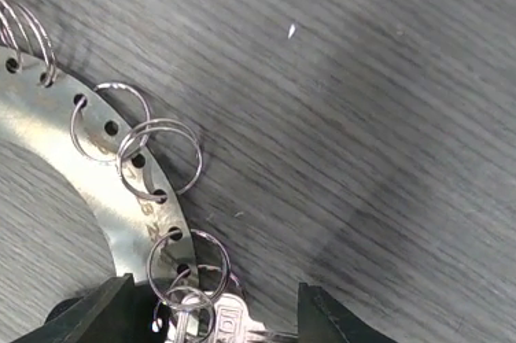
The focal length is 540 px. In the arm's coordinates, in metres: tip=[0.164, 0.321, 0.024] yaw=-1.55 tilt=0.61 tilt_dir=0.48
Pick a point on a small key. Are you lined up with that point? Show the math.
Small key: pixel (238, 342)
Spot straight below the gripper: (220, 287)
Error right in the image ≈ 0.006 m
Error up in the image ≈ -0.017 m
Image right, in the arm's axes = (cos(yaw), sin(yaw)) = (cos(-1.55), sin(-1.55)) = (0.021, -1.000)
Image up, in the arm's axes = (-sin(yaw), cos(yaw)) = (1.000, 0.021)
Move = error right * image right + error up * image up = 0.006 * (0.021, -1.000) + (-0.017) * (1.000, 0.021) = (-0.017, -0.006) m
Goal = tip + move = (0.164, 0.321) + (-0.017, -0.006) = (0.147, 0.315) m
Distance to move = sqrt((-0.017)^2 + (-0.006)^2) = 0.018 m
Lined up (within 0.02 m)? 0.018 < 0.02, so yes
